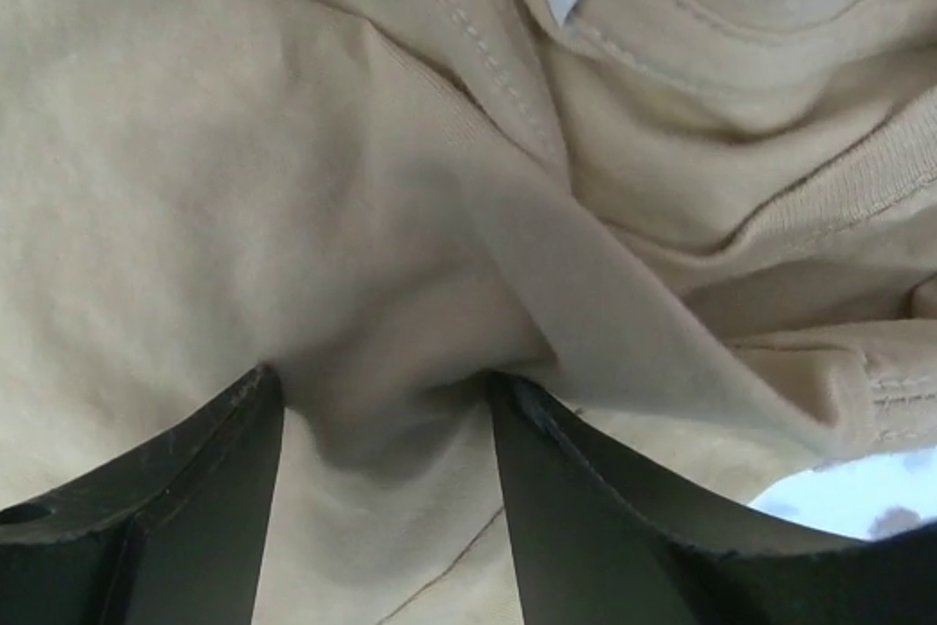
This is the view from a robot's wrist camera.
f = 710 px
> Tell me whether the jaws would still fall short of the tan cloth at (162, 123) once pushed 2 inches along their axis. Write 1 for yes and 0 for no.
0
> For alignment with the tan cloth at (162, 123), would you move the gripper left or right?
Left.
